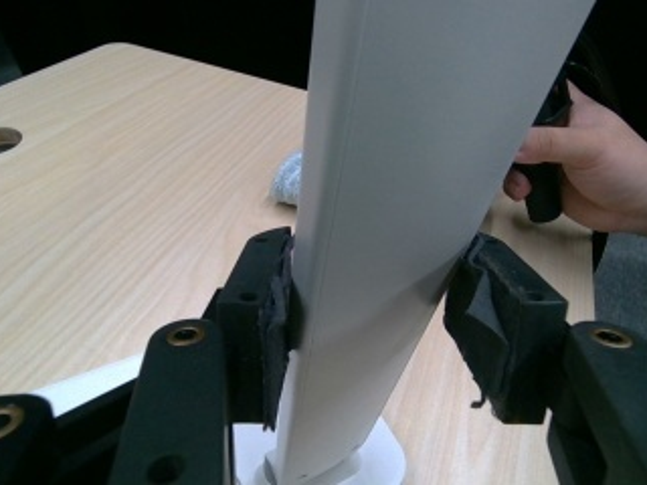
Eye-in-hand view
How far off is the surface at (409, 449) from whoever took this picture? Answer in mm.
227
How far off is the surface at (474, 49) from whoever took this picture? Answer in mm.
61
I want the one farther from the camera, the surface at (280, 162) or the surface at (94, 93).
surface at (94, 93)
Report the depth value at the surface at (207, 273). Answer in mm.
304
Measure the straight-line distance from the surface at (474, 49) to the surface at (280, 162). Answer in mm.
357
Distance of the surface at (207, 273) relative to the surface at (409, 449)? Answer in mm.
170
